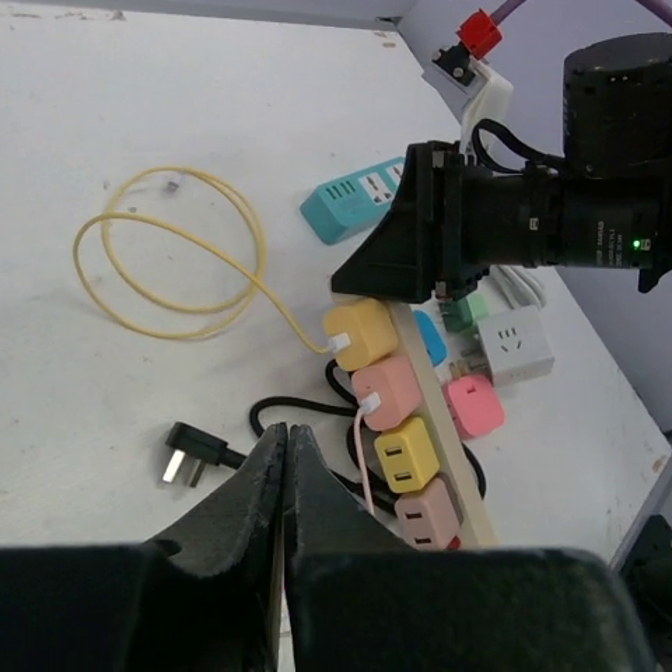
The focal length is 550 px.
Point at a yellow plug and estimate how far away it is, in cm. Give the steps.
Position in the image: (406, 455)
Edges: (396, 428), (419, 489)
Size in the image = sqrt((419 - 396)^2 + (489 - 428)^2) = 65 px
Actual size: about 4.4 cm
Distance from the camera = focal length * actual size / size in the image = 550 * 4.4 / 65 = 37.2 cm
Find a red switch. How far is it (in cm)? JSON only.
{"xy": [478, 34], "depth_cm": 30.8}
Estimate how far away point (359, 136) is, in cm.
62.4
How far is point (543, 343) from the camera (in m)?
0.51
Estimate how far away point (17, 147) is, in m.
0.39
